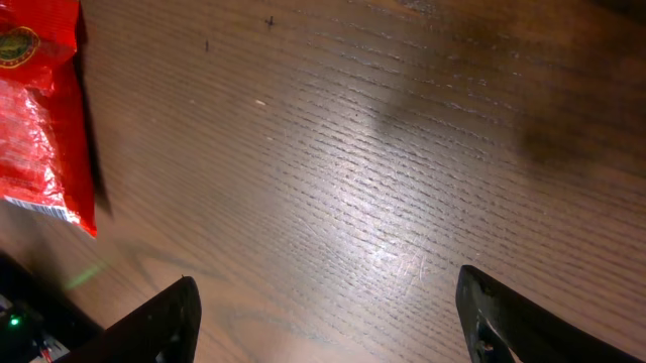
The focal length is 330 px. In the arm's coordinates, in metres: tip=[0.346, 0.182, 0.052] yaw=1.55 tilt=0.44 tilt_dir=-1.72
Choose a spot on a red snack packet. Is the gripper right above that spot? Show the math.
Red snack packet: at (45, 179)
Going straight down, the gripper lands at: (380, 210)
Offset right in the image ≈ -0.219 m
Offset up in the image ≈ -0.013 m (measured parallel to the ground, though from here the point appears above the landing spot)
Image right, in the arm's axes = (cos(yaw), sin(yaw)) = (cos(1.55), sin(1.55)) = (0.021, 1.000)
Image up, in the arm's axes = (-sin(yaw), cos(yaw)) = (-1.000, 0.021)
Move = offset right * image right + offset up * image up = -0.219 * (0.021, 1.000) + (-0.013) * (-1.000, 0.021) = (0.008, -0.219) m
Goal = tip + move = (0.346, 0.182) + (0.008, -0.219) = (0.354, -0.037) m
Distance to move = sqrt(0.008^2 + (-0.219)^2) = 0.219 m
Lined up (within 0.02 m)? 0.219 >= 0.02, so no
